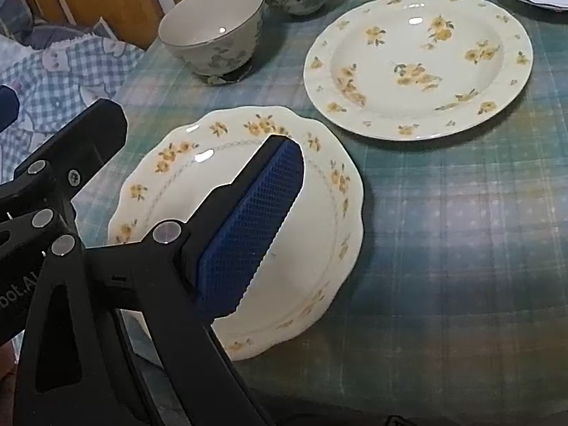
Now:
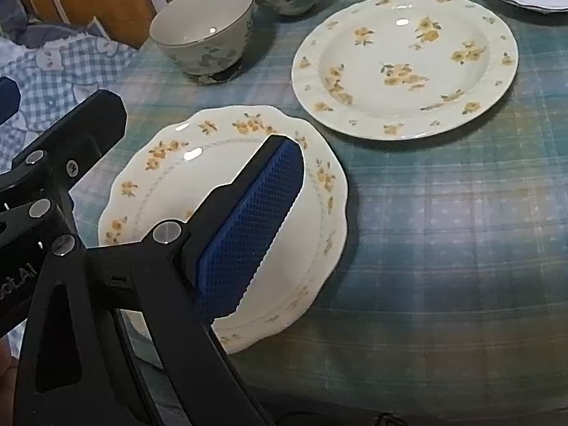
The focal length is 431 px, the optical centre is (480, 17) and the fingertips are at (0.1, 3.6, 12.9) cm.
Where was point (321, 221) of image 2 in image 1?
[335, 224]
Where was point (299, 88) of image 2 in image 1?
[311, 89]
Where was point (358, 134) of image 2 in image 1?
[373, 135]
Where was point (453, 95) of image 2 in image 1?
[467, 95]
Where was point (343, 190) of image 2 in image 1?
[359, 192]
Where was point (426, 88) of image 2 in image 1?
[439, 88]
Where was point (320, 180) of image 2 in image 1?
[335, 182]
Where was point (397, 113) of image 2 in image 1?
[411, 113]
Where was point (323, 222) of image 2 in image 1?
[337, 225]
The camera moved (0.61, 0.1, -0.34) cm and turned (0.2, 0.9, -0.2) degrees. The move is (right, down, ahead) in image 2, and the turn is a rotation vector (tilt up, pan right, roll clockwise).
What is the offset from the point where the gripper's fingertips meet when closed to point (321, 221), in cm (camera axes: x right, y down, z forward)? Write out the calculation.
In image 1: (335, 224)
Lens distortion: too large to triangulate
Depth ≈ 25.7 cm
Right of the camera ≈ -10.9 cm
Down from the camera ≈ 14.0 cm
Offset = (right, down, depth) − fingertips = (-10.9, 14.0, 25.7) − (0.1, 3.6, 12.9) = (-11.0, 10.4, 12.8) cm
Between the fingers? no
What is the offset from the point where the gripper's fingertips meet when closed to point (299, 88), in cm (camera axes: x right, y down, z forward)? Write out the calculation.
In image 1: (311, 89)
Lens distortion: too large to triangulate
Depth ≈ 34.6 cm
Right of the camera ≈ -15.6 cm
Down from the camera ≈ 6.2 cm
Offset = (right, down, depth) − fingertips = (-15.6, 6.2, 34.6) − (0.1, 3.6, 12.9) = (-15.7, 2.6, 21.7) cm
Between the fingers? no
